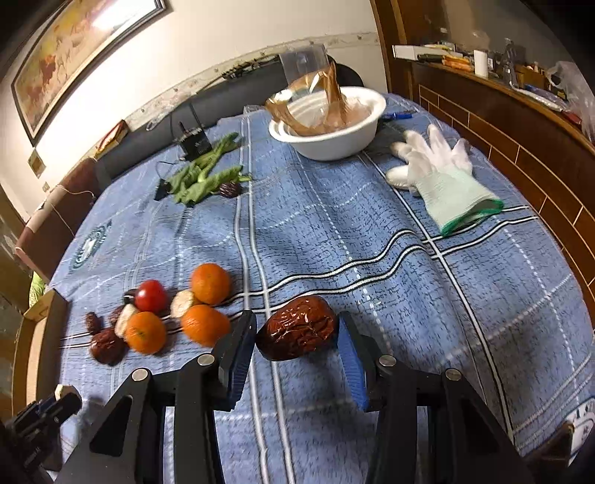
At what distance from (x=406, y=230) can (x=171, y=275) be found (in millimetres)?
214

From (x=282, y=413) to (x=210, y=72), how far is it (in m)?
1.602

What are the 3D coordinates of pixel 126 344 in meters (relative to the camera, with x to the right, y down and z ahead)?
(-0.164, 0.086, 0.168)

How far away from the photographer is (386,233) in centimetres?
15.8

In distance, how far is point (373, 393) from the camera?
63mm

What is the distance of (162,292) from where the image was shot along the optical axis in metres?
0.179

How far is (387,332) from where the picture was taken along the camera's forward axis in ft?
0.416

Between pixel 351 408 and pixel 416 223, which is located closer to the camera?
pixel 351 408

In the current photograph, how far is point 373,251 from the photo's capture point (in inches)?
6.54

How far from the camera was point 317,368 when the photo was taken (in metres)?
0.124

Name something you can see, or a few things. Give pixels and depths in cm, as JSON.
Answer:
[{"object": "blue checked cloth", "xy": [335, 231], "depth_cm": 18.1}, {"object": "white bowl", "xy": [327, 127], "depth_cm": 23.3}, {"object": "white glove", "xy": [443, 175], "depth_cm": 16.2}, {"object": "wrinkled red date", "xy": [299, 339], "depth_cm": 10.8}]

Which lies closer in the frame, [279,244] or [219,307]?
[219,307]

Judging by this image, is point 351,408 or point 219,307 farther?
point 219,307

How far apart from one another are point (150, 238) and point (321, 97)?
284mm

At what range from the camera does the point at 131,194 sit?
42.3cm

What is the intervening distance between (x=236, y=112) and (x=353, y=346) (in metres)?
1.270

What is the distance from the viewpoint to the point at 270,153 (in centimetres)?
31.0

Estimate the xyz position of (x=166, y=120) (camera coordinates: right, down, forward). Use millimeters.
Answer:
(-750, -799, 1012)
